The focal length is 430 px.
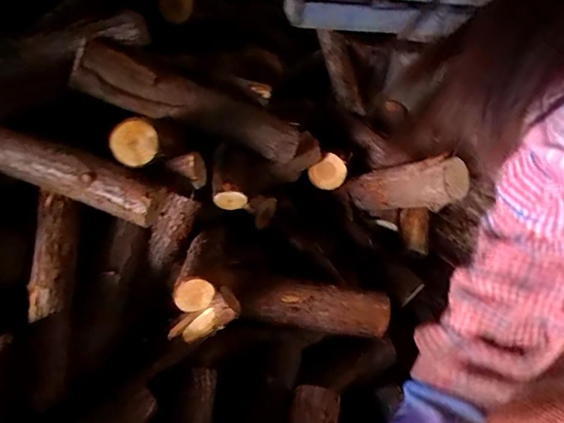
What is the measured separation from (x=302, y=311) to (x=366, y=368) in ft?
0.74

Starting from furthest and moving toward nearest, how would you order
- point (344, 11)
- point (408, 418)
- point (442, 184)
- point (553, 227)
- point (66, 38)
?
point (442, 184), point (66, 38), point (344, 11), point (408, 418), point (553, 227)

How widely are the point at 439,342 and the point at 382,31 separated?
1.800ft

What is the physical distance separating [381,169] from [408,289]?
0.37 meters

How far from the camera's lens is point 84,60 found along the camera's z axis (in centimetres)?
77.4

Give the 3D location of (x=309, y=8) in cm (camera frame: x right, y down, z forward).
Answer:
(4.4, -31.7, 68.0)

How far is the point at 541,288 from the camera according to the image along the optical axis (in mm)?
345

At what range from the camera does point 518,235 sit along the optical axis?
0.36 metres

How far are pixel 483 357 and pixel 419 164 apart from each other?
35.41 inches

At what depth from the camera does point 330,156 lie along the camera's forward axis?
117.7cm

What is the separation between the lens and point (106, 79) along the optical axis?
0.84 metres

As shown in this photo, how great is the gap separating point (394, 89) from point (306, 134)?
66.8 cm

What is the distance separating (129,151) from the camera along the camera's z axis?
0.73 m

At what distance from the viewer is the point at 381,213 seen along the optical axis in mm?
1380

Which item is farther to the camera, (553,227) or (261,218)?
(261,218)

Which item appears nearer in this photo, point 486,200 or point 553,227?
point 553,227

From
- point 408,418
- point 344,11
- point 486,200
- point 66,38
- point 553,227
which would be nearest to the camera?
point 553,227

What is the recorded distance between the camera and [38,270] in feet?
2.61

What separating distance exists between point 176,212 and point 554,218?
2.454 ft

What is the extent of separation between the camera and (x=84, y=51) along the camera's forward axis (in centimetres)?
77.6

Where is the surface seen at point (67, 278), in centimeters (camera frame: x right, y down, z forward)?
(-40.0, 12.5, 81.0)

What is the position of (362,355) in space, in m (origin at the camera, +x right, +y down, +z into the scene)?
(0.192, 0.342, 1.031)
